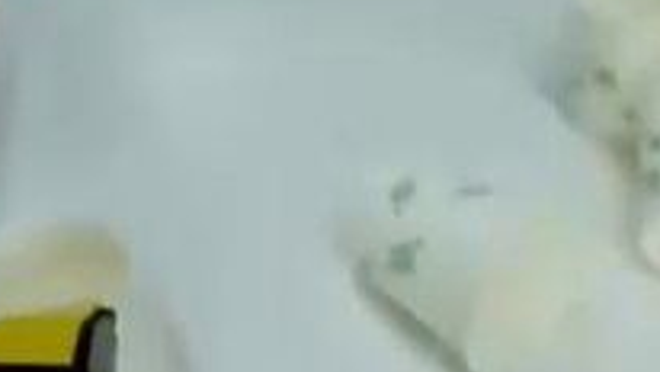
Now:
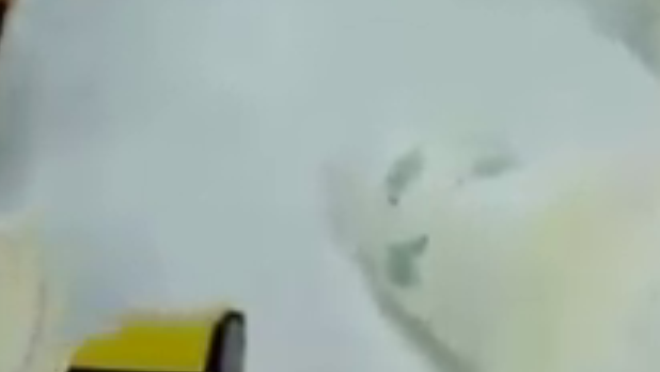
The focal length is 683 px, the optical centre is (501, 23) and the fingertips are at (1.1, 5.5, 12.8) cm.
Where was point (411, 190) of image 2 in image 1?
[412, 204]
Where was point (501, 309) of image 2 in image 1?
[479, 296]
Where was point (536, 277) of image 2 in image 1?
[501, 275]
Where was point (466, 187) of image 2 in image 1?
[455, 204]
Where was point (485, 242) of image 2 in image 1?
[468, 246]
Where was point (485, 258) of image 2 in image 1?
[468, 257]
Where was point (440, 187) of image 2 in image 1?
[435, 203]
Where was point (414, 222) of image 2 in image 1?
[413, 228]
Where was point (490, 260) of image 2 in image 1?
[471, 259]
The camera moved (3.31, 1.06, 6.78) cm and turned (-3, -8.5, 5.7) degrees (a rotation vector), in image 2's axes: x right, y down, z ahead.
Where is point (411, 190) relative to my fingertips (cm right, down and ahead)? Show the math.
Same point in image 1: (412, 204)
Lens distortion: small
Corrected for the turn = (412, 204) rotated by (3, 8.5, -5.7) degrees = (530, 168)
Shift in x = 530 - 411 = 119 px
Pixels from centre = 530 - 501 = 29 px
Depth = (focal length * move right - pixels from centre * move ahead) / shift = (683 * 3.31 - 29 * 6.78) / 119 = (2260.73 - 196.62) / 119 = 2064.11 / 119 = 17.3 cm
Right of the camera = (x - centre x) * depth / focal length = (411 - 501) * 17.3 / 683 = -2.3 cm
Down from the camera = (y - centre y) * depth / focal length = (190 - 23) * 17.3 / 683 = 4.2 cm
From the fingertips = (right, down, depth) - fingertips = (-2.3, 4.2, 17.3) - (1.1, 5.5, 12.8) = (-3.4, -1.3, 4.5) cm
Would closing now pinch that exact spot? no
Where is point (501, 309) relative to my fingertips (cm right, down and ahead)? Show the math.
Same point in image 1: (479, 296)
Lens distortion: significant, but it mostly cancels in the depth
Corrected for the turn = (479, 296) rotated by (3, 8.5, -5.7) degrees = (605, 253)
Shift in x = 605 - 501 = 104 px
Pixels from centre = 605 - 501 = 104 px
Depth = (focal length * move right - pixels from centre * move ahead) / shift = (683 * 3.31 - 104 * 6.78) / 104 = (2260.73 - 705.12) / 104 = 1555.61 / 104 = 15.0 cm
Right of the camera: about 0.0 cm
Down from the camera: about 6.7 cm
From the fingertips = (right, down, depth) - fingertips = (0.0, 6.7, 15.0) - (1.1, 5.5, 12.8) = (-1.1, 1.2, 2.2) cm
Would closing now pinch that exact spot? no
